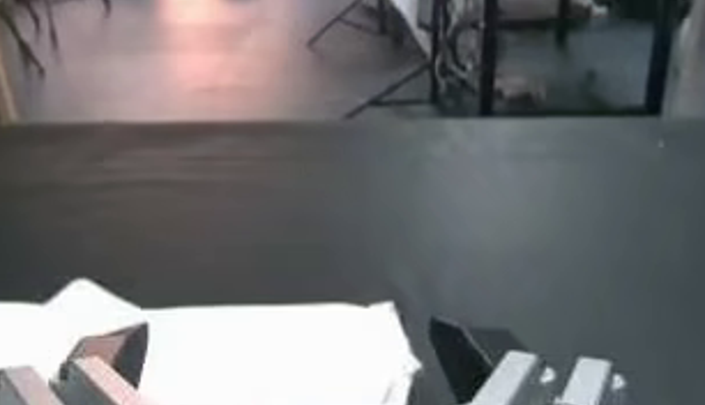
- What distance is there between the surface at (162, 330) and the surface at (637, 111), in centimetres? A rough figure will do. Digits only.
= 233
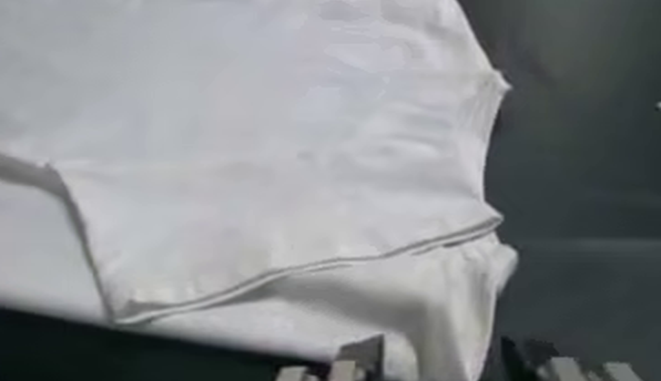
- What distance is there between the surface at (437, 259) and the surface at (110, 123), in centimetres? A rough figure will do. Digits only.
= 22
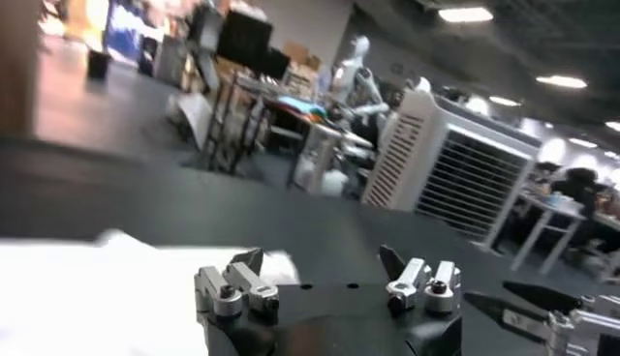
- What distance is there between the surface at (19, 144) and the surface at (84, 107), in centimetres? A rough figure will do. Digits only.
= 324
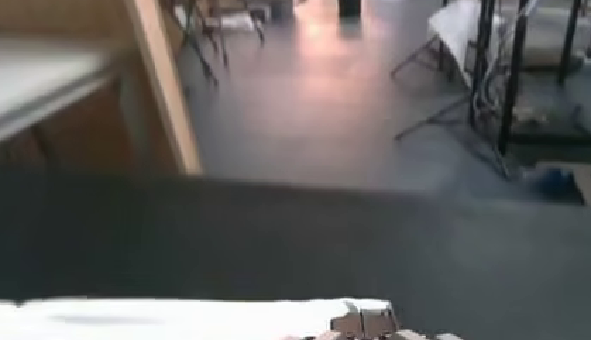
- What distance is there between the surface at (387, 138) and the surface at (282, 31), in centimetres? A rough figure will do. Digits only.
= 253
